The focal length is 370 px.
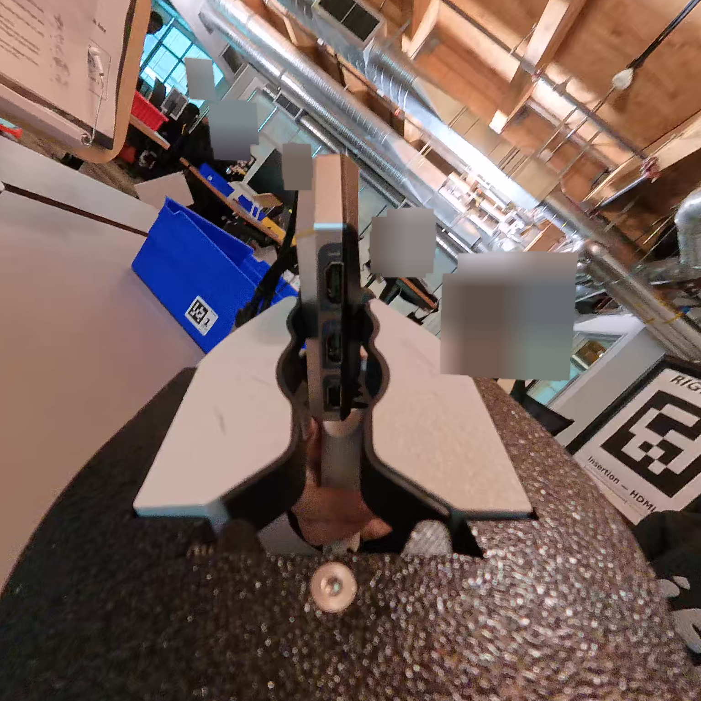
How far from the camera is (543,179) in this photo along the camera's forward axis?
3508 mm

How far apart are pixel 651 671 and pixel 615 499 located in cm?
77.5

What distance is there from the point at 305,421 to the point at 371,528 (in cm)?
9.4

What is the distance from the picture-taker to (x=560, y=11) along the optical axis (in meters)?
2.346

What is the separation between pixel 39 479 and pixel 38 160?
22.30 inches

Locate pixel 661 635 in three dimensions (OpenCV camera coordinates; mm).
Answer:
(40, 37, 52)

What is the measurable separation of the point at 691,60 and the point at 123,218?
3651 mm

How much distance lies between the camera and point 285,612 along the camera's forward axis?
48mm

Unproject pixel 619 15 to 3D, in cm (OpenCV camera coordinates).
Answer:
(183.6, -231.3, 251.1)

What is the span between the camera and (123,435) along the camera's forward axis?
0.074 meters

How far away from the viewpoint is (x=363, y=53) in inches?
135.73

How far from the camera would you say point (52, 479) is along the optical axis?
18.7 cm

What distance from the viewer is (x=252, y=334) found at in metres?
0.104

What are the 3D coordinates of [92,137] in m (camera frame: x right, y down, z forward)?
(-0.269, -0.222, 0.360)

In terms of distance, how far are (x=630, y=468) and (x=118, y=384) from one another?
79.9 centimetres

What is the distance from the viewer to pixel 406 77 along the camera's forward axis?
3455mm

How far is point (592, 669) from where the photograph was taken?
0.045 metres

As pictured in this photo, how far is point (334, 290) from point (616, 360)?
4.539m
